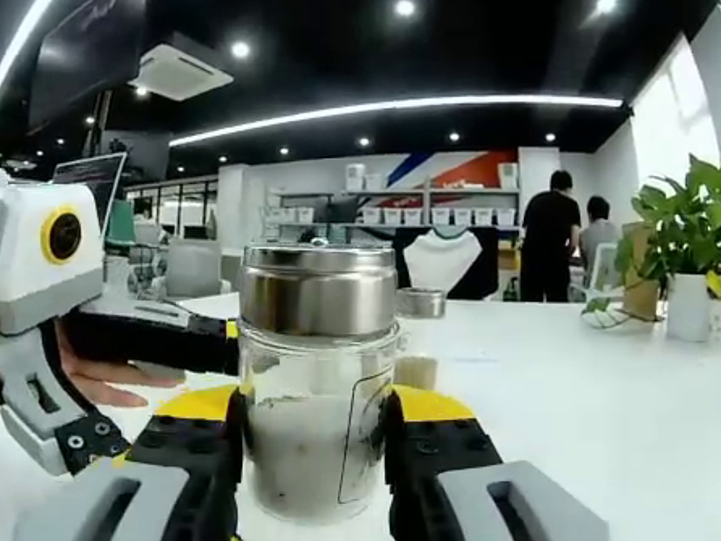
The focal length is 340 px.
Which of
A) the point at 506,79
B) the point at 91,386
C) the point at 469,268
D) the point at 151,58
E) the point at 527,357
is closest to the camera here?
the point at 91,386

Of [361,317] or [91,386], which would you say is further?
[91,386]

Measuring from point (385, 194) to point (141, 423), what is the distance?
17.441ft

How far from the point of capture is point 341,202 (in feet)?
13.24

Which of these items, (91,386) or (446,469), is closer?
(446,469)

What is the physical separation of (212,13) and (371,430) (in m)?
3.29

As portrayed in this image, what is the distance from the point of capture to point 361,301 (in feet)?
0.27

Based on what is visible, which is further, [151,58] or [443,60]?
[443,60]

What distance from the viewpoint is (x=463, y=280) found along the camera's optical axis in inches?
45.02

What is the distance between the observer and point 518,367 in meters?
0.45

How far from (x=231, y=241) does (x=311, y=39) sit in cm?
348.7

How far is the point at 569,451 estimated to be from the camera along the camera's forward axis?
0.23 metres

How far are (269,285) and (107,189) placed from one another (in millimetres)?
780

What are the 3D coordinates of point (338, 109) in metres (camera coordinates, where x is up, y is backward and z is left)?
(1.968, -3.838, 0.230)

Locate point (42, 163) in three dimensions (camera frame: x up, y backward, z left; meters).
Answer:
(1.653, -3.608, 5.226)

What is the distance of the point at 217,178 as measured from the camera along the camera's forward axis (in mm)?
5263

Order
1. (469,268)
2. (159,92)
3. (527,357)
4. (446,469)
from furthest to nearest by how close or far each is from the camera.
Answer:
(159,92), (469,268), (527,357), (446,469)

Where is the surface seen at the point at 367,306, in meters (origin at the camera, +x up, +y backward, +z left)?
(-0.009, -0.084, -0.002)

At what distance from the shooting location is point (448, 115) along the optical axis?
4.40 m

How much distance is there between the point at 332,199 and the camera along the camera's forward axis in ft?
13.40

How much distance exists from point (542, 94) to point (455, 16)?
1523 millimetres

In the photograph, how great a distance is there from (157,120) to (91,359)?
5.29 m

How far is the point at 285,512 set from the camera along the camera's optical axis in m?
0.09
